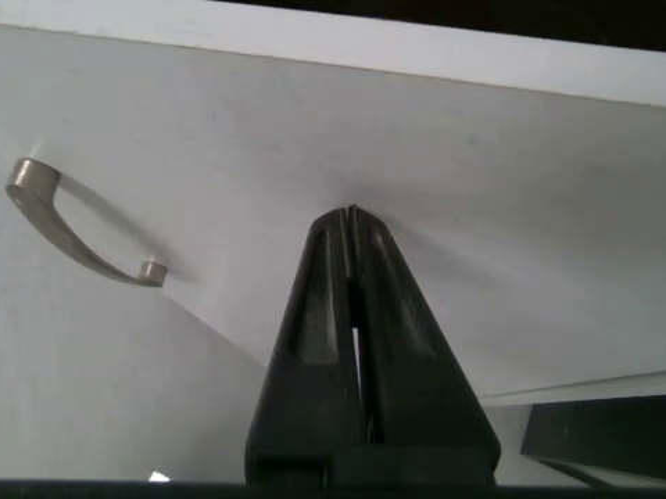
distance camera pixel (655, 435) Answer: around 0.492 m
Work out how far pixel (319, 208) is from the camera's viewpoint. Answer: around 0.136 m
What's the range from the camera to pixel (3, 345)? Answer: around 0.904 m
